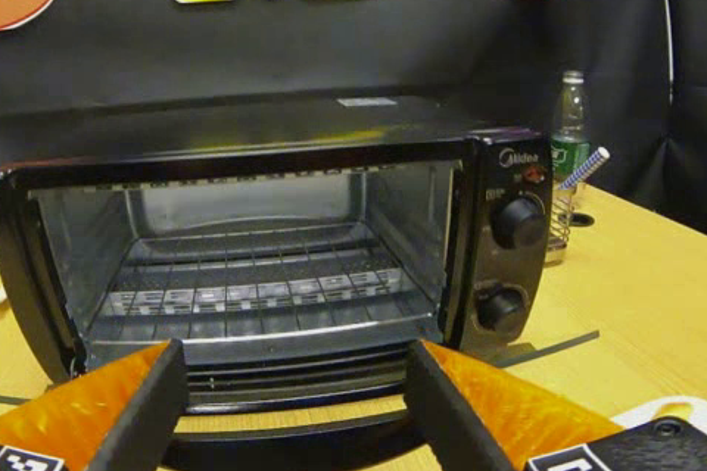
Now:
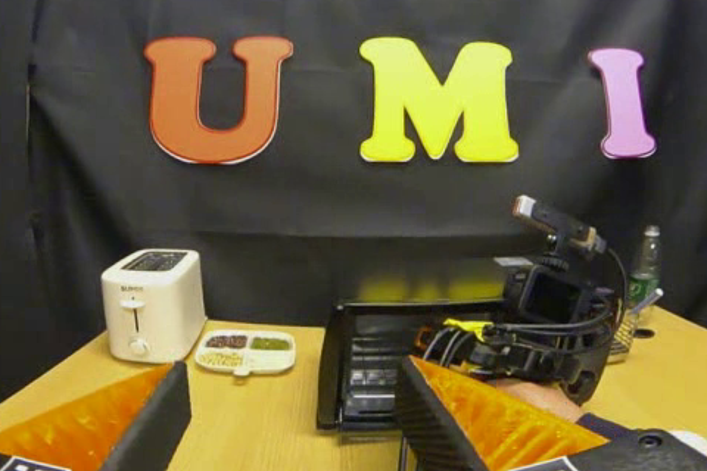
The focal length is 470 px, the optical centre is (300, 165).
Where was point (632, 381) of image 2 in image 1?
[578, 290]
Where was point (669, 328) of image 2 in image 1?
[610, 213]
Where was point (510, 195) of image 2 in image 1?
[376, 35]
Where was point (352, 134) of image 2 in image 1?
out of view
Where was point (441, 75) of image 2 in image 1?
out of view
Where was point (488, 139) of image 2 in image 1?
out of view
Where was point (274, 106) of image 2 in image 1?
out of view
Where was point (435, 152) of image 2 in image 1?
out of view
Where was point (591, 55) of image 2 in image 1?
out of view
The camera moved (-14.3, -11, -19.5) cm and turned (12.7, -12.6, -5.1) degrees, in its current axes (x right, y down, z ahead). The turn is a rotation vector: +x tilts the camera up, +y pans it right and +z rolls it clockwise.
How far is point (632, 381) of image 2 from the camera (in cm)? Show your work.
Same point in image 1: (578, 290)
Lens distortion: too large to triangulate
Depth by eye: about 44.8 cm
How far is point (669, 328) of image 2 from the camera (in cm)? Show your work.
Same point in image 1: (610, 213)
Lens distortion: too large to triangulate
Depth by eye: about 57.6 cm
